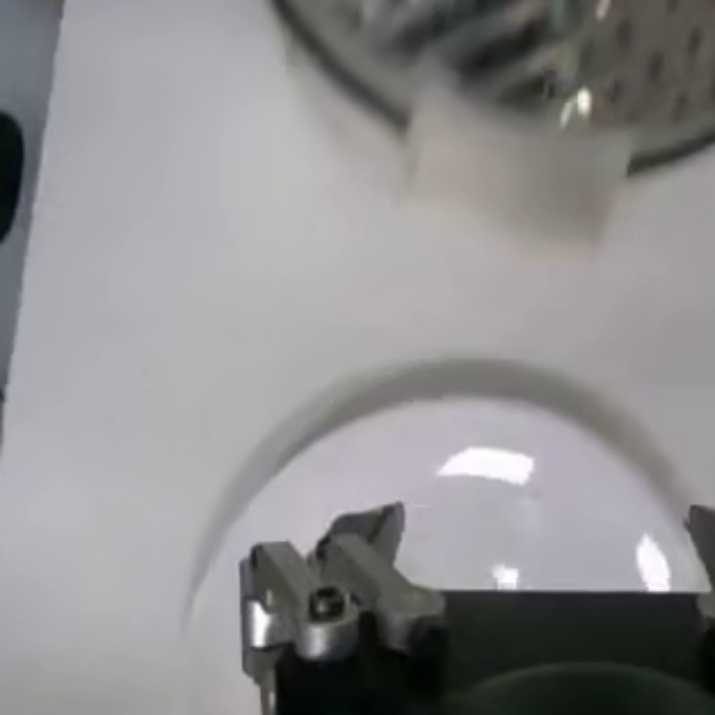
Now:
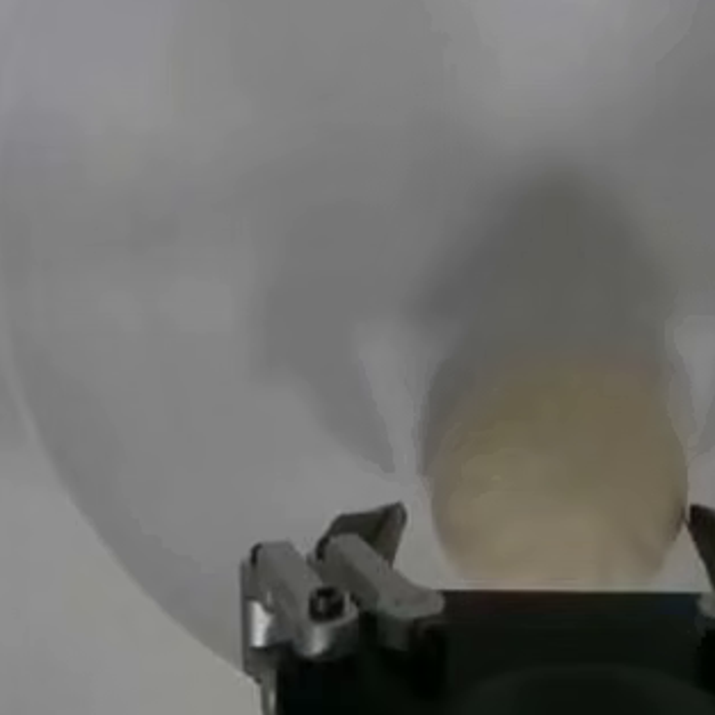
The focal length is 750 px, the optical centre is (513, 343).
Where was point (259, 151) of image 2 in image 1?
hidden
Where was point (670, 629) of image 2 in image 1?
on the gripper
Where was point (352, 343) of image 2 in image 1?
hidden
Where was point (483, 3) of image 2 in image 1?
[449, 528]
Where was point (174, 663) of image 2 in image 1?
out of view
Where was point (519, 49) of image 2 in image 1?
[465, 552]
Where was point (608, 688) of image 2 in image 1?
on the gripper
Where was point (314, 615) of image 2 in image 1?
on the gripper
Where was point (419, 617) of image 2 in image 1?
on the gripper
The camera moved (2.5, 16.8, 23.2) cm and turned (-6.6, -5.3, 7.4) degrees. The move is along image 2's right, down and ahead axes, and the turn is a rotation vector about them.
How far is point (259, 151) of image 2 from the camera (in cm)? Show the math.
In image 1: hidden, so can't triangulate
Estimated depth ≈ 23.2 cm
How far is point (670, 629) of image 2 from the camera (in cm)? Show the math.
In image 1: it moves with the camera, so can't triangulate
Estimated depth ≈ 15.2 cm
